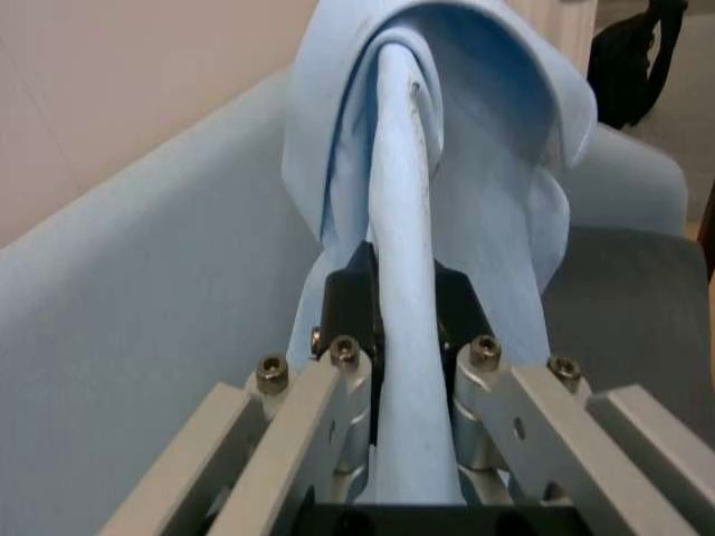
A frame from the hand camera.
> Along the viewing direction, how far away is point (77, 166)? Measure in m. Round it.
0.50 meters
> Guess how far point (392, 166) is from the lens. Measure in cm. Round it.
12 centimeters
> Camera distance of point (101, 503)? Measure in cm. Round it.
45 centimeters
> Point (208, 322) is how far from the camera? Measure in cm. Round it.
55 centimeters
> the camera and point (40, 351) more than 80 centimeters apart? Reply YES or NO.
NO
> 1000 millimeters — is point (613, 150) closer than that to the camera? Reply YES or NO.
YES
